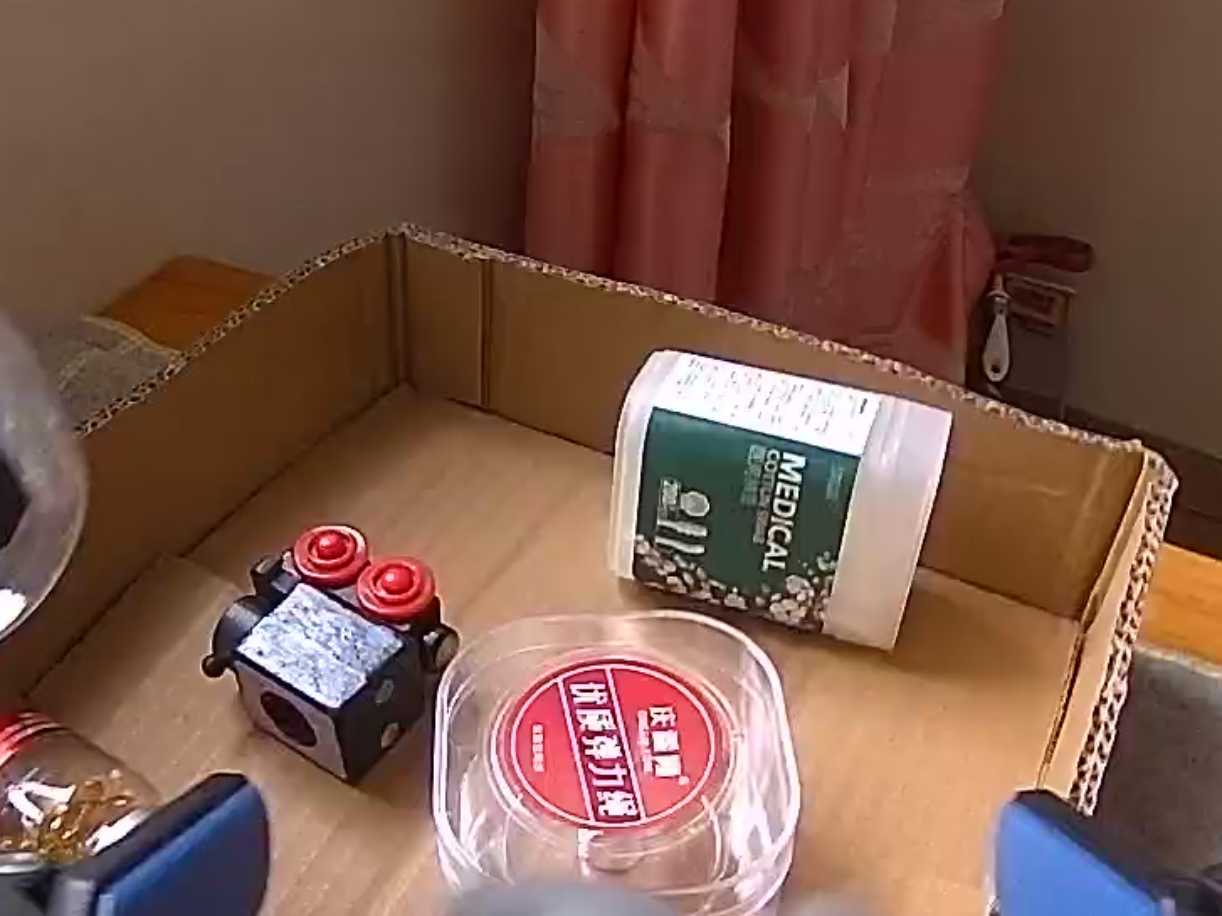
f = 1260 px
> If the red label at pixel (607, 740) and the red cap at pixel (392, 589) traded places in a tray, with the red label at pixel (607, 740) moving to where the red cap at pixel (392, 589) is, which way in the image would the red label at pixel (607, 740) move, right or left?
Left.
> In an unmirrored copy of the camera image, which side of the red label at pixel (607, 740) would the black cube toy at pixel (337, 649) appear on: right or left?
Left.
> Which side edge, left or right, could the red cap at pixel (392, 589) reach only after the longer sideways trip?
Right.
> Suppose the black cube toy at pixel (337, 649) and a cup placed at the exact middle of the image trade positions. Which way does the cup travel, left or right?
Left.
